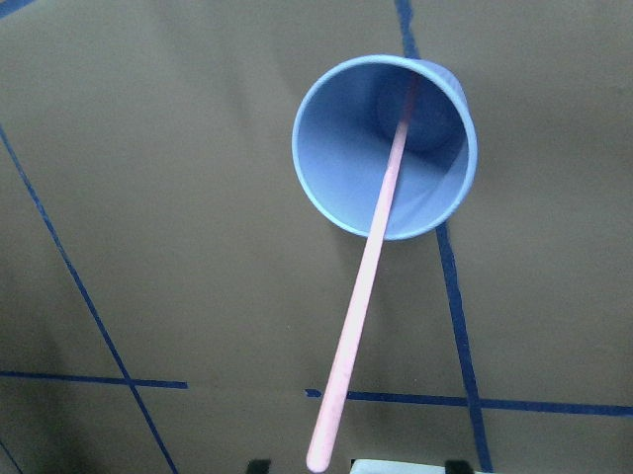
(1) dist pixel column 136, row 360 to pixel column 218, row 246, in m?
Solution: About 0.217 meters apart.
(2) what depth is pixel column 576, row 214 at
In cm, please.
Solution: Roughly 28.3 centimeters.
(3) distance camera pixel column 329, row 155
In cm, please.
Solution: Estimated at 24.0 centimeters.
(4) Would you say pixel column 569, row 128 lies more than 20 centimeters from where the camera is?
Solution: Yes.
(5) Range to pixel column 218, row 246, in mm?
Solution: About 403 millimeters from the camera.
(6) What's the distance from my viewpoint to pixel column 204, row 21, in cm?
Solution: I'd estimate 31.8 centimeters.
